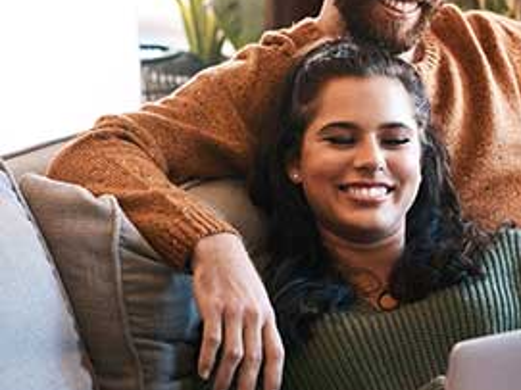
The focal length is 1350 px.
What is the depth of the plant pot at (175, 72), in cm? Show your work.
Edges: (139, 64), (204, 64)
True span ≈ 16.4 cm
Apparent span = 204 - 139 = 65 px
Distance from the camera = focal length · true span / apparent span = 1350 · 16.4 / 65 = 340.6 cm
